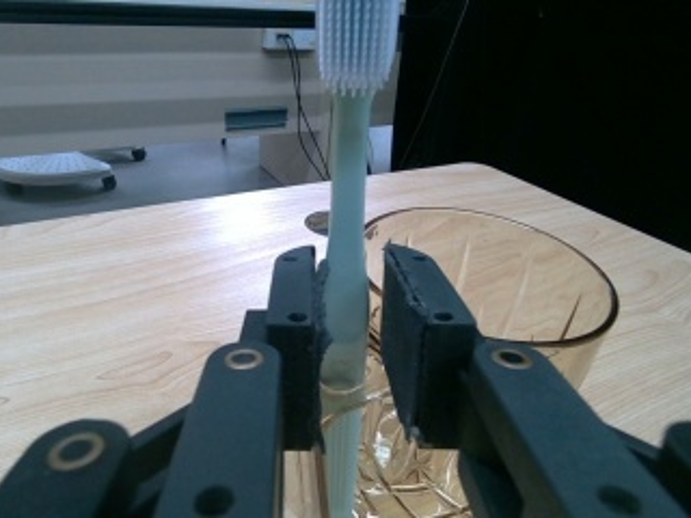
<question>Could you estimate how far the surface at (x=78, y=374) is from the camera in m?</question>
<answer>0.216 meters</answer>
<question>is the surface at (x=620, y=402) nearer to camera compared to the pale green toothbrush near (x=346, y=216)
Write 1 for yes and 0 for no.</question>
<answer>0</answer>
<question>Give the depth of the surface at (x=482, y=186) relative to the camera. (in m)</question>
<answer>0.496 meters</answer>
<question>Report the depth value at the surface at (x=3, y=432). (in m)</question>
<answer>0.184 meters</answer>
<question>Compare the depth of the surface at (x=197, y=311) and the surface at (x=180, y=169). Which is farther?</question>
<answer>the surface at (x=180, y=169)</answer>
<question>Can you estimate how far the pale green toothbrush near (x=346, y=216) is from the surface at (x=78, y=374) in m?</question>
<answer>0.189 meters</answer>
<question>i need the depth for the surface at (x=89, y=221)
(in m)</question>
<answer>0.348 meters</answer>
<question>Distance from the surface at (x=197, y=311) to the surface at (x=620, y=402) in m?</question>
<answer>0.228 meters</answer>
